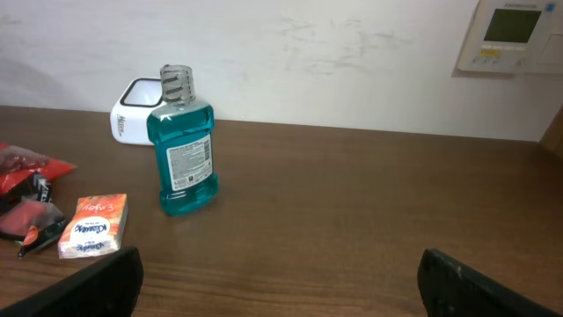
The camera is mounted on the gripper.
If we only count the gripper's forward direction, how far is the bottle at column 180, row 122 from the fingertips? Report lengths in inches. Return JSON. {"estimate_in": 8.7}
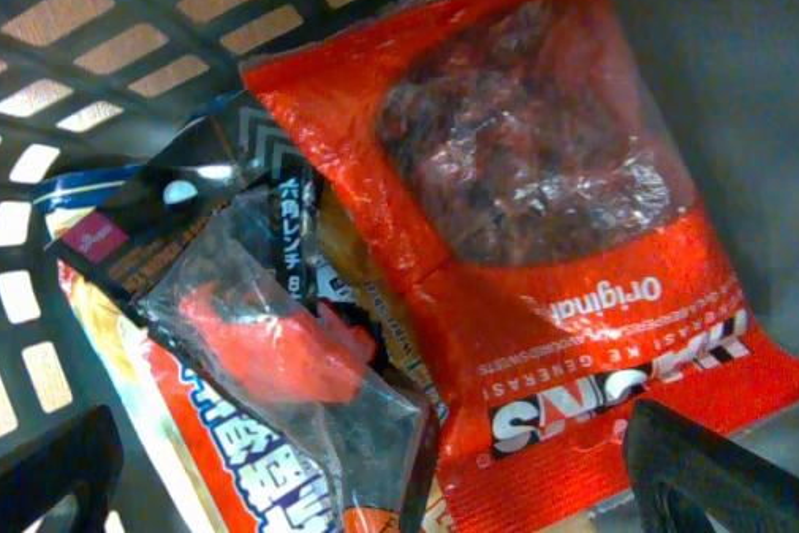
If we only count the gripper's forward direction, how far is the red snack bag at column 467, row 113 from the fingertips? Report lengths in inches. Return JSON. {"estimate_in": 2.8}
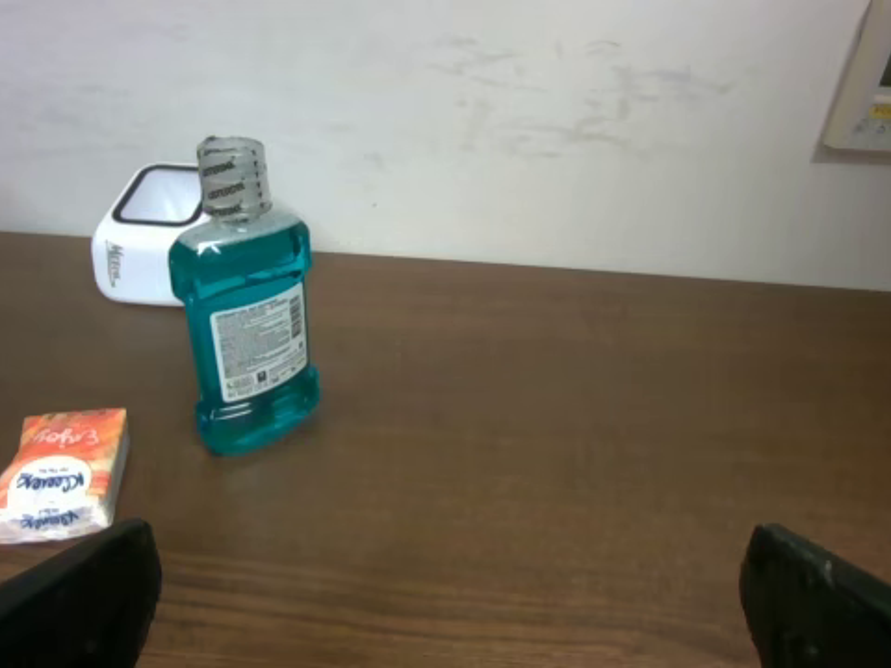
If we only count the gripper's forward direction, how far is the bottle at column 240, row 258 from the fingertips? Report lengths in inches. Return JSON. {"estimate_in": 8.7}
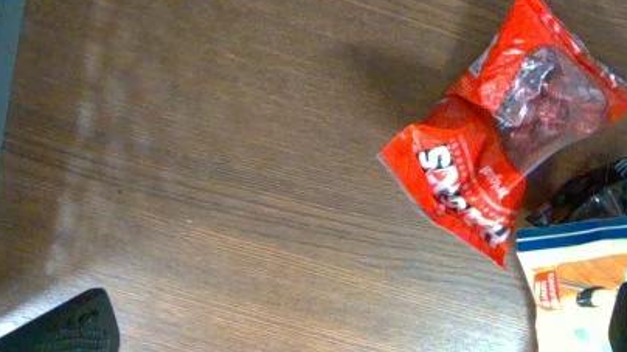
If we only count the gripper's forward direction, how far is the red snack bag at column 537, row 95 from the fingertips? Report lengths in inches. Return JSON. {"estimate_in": 8.5}
